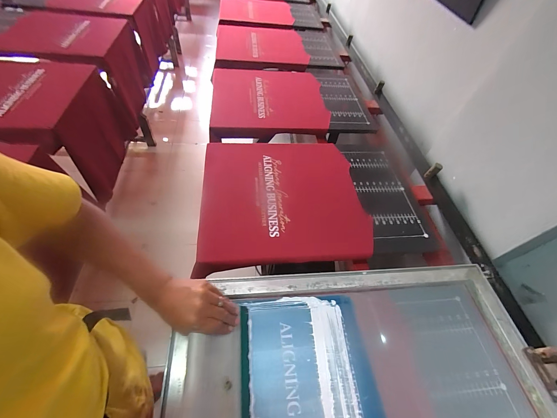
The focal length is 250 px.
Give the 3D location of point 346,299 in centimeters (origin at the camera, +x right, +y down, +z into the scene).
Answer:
(14.3, 18.9, 52.0)

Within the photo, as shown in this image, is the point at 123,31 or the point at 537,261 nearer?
the point at 537,261

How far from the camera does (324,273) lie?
0.525 m

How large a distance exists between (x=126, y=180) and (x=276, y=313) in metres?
1.609

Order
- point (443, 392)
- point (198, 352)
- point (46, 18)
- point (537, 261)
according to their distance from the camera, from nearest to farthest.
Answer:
point (198, 352) < point (443, 392) < point (537, 261) < point (46, 18)

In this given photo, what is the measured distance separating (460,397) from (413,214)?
1.288 ft

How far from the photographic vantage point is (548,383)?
0.437m

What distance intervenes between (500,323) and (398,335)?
205 mm

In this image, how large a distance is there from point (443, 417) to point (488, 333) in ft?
0.651

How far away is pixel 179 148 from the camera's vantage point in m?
1.814

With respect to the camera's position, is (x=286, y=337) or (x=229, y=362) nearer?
(x=229, y=362)

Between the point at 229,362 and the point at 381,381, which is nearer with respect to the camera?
the point at 229,362

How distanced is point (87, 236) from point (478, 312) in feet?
2.494

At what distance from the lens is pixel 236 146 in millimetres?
779

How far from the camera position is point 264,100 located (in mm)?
875

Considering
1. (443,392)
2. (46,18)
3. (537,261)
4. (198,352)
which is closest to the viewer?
(198,352)

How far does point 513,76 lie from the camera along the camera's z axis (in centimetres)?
62.9

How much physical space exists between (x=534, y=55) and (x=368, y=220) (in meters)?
0.534

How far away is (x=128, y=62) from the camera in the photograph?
1264mm

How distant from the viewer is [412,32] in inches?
37.47

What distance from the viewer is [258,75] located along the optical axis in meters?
1.014

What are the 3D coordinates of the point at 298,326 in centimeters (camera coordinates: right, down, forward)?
(3.8, 22.9, 48.4)

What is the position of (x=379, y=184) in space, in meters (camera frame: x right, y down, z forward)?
(0.294, -0.070, 0.721)
